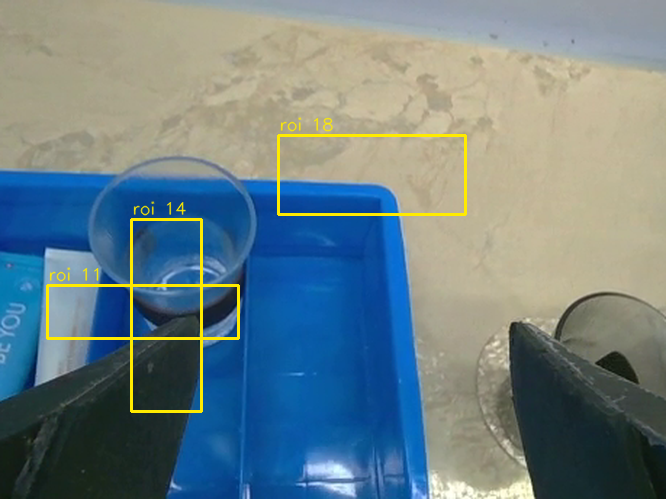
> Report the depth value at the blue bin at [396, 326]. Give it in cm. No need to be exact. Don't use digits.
thirty-two centimetres
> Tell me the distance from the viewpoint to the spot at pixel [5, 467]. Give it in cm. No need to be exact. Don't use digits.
eight centimetres
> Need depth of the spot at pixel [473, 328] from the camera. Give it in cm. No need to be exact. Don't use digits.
forty-one centimetres
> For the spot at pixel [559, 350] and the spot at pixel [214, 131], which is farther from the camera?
the spot at pixel [214, 131]
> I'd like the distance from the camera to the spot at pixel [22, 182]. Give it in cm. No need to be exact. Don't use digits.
thirty-three centimetres
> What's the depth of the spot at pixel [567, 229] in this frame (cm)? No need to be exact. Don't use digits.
forty-six centimetres
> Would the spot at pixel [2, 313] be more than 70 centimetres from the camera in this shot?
no
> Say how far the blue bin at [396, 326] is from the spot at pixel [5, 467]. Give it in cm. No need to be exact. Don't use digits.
twenty-six centimetres
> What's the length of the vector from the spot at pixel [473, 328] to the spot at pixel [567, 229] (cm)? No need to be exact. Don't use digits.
thirteen centimetres
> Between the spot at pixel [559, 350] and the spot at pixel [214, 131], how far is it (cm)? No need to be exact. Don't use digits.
forty centimetres
